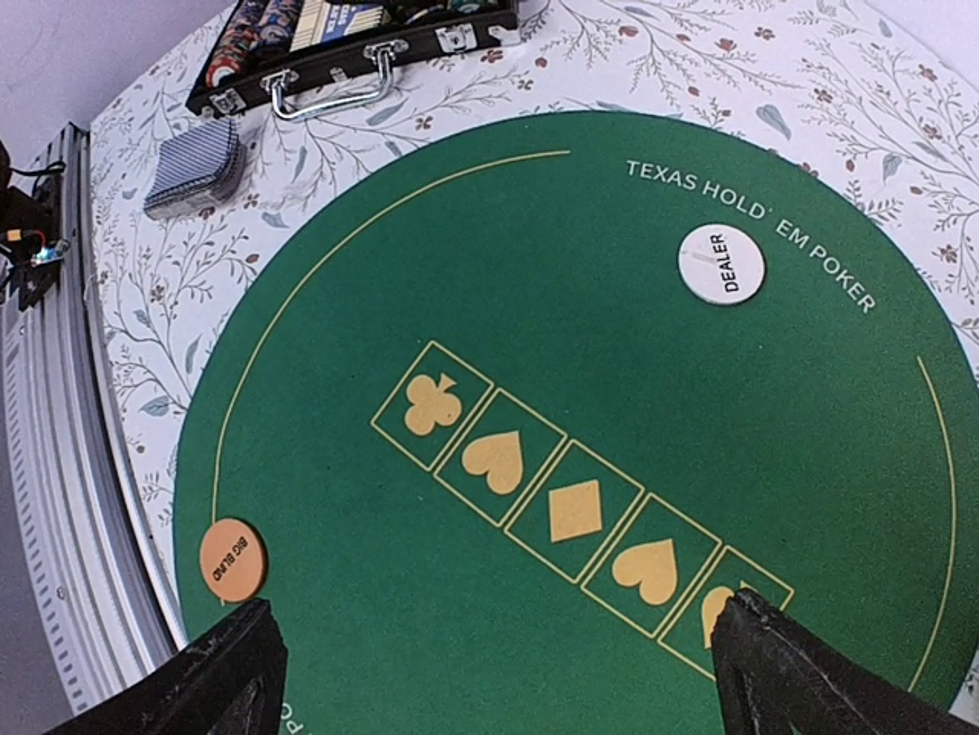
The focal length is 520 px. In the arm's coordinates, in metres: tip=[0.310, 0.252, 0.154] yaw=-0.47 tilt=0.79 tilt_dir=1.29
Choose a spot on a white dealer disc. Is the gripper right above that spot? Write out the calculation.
White dealer disc: at (722, 264)
Going straight down, the gripper lands at: (558, 576)
Offset right in the image ~ 0.097 m
Offset up in the image ~ 0.148 m
Image right, in the arm's axes = (cos(yaw), sin(yaw)) = (cos(-0.47), sin(-0.47)) = (0.892, -0.453)
Image up, in the arm's axes = (-sin(yaw), cos(yaw)) = (0.453, 0.892)
Move = offset right * image right + offset up * image up = 0.097 * (0.892, -0.453) + 0.148 * (0.453, 0.892) = (0.154, 0.088) m
Goal = tip + move = (0.310, 0.252) + (0.154, 0.088) = (0.464, 0.340) m
Distance to move = sqrt(0.154**2 + 0.088**2) = 0.177 m
Lined up (within 0.02 m)? 0.177 >= 0.02, so no
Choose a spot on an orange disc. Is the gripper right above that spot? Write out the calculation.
Orange disc: at (233, 559)
Going straight down, the gripper lands at: (558, 576)
Offset right in the image ~ -0.182 m
Offset up in the image ~ 0.002 m
Image right, in the arm's axes = (cos(yaw), sin(yaw)) = (cos(-0.47), sin(-0.47)) = (0.892, -0.453)
Image up, in the arm's axes = (-sin(yaw), cos(yaw)) = (0.453, 0.892)
Move = offset right * image right + offset up * image up = -0.182 * (0.892, -0.453) + 0.002 * (0.453, 0.892) = (-0.161, 0.084) m
Goal = tip + move = (0.310, 0.252) + (-0.161, 0.084) = (0.149, 0.336) m
Distance to move = sqrt((-0.161)**2 + 0.084**2) = 0.182 m
Lined up (within 0.02 m)? 0.182 >= 0.02, so no
